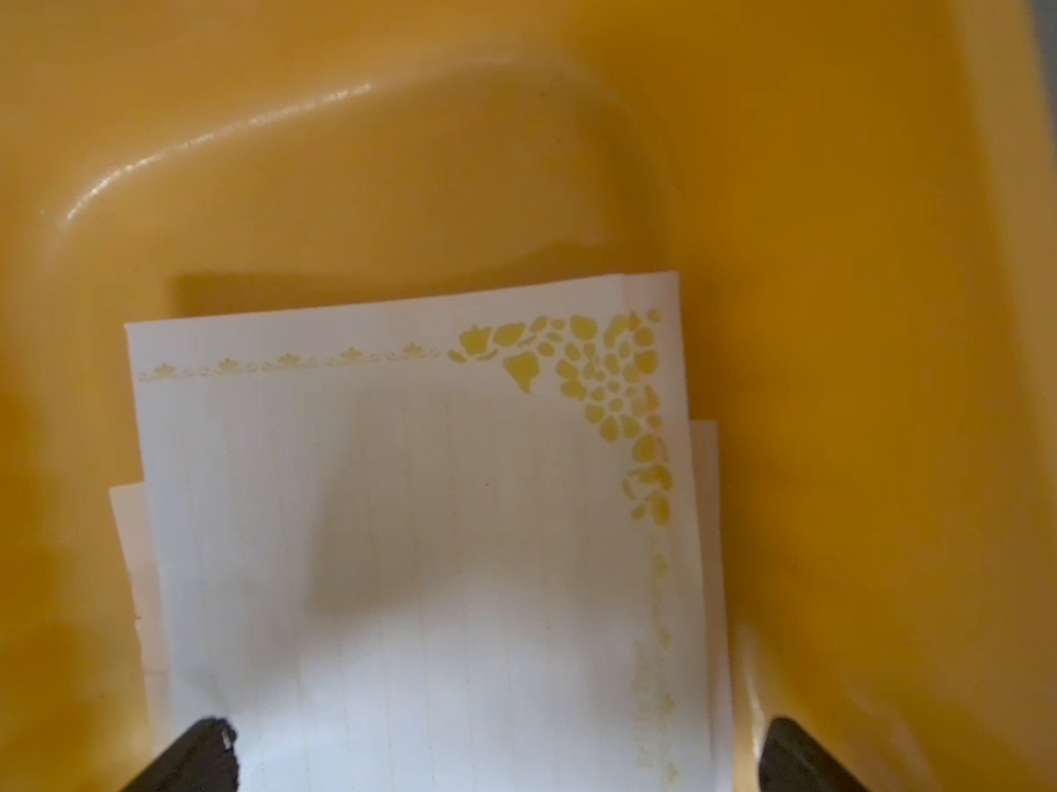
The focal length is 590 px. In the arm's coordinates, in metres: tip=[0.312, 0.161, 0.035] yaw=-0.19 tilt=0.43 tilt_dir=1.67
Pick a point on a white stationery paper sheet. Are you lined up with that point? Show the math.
White stationery paper sheet: at (419, 481)
Going straight down, the gripper lands at: (497, 693)
Error right in the image ≈ -0.015 m
Error up in the image ≈ 0.038 m
Image right, in the arm's axes = (cos(yaw), sin(yaw)) = (cos(-0.19), sin(-0.19)) = (0.982, -0.189)
Image up, in the arm's axes = (-sin(yaw), cos(yaw)) = (0.189, 0.982)
Move = error right × image right + error up × image up = -0.015 × (0.982, -0.189) + 0.038 × (0.189, 0.982) = (-0.008, 0.040) m
Target = tip + move = (0.312, 0.161) + (-0.008, 0.040) = (0.304, 0.201) m
Length of the move = √((-0.008)² + 0.040²) = 0.041 m
Lined up (within 0.02 m)? 0.041 ≥ 0.02, so no
